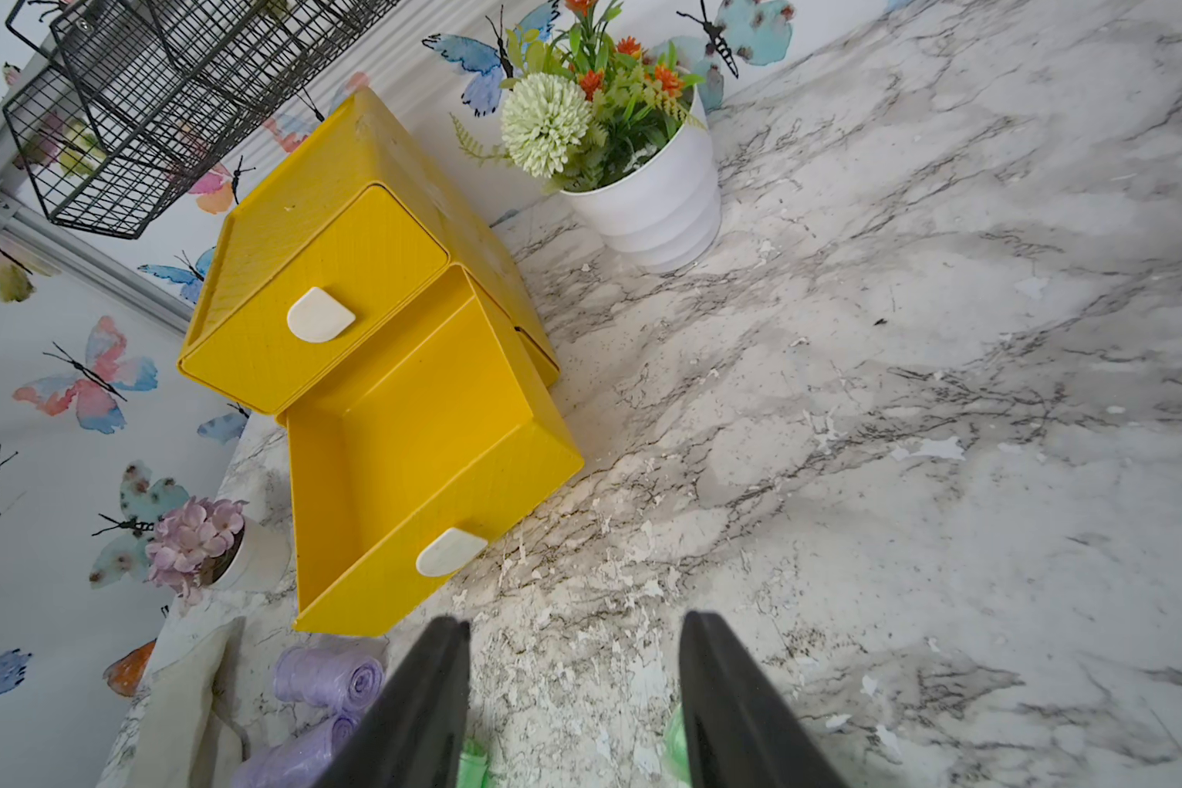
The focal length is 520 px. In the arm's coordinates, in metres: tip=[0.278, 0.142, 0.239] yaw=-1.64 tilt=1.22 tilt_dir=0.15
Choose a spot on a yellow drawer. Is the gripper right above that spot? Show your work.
Yellow drawer: at (408, 438)
Where the gripper would land: (820, 757)
Offset right in the image ≈ -0.231 m
Offset up in the image ≈ 0.190 m
Image right, in the arm's axes = (cos(yaw), sin(yaw)) = (cos(-1.64), sin(-1.64)) = (-0.069, -0.998)
Image up, in the arm's axes = (-sin(yaw), cos(yaw)) = (0.998, -0.069)
Move = offset right * image right + offset up * image up = -0.231 * (-0.069, -0.998) + 0.190 * (0.998, -0.069) = (0.206, 0.217) m
New position = tip + move = (0.278, 0.142) + (0.206, 0.217) = (0.484, 0.359) m
Length of the move = sqrt(0.206^2 + 0.217^2) = 0.299 m
Lined up (within 0.02 m)? 0.299 >= 0.02, so no
